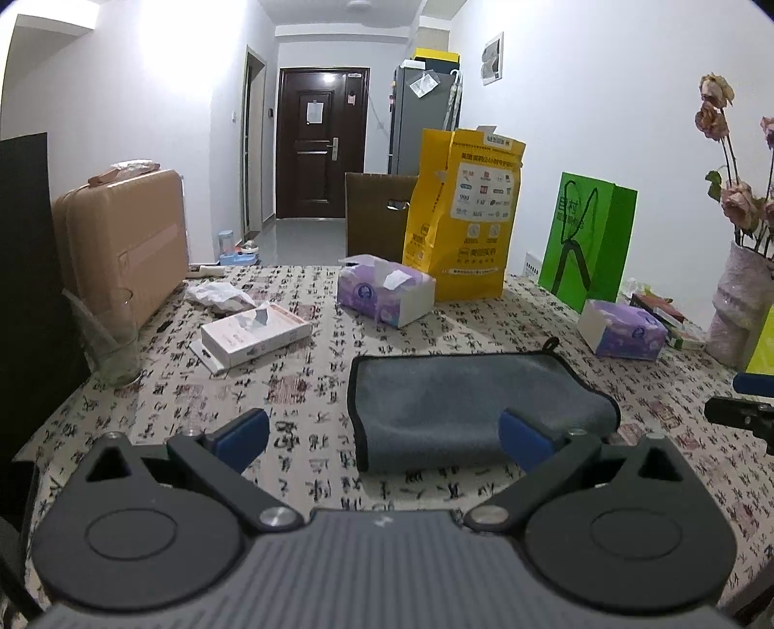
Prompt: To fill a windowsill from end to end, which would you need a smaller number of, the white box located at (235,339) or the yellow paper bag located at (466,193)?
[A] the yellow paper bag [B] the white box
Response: A

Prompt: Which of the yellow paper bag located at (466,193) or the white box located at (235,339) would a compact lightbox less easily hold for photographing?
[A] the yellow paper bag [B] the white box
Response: A

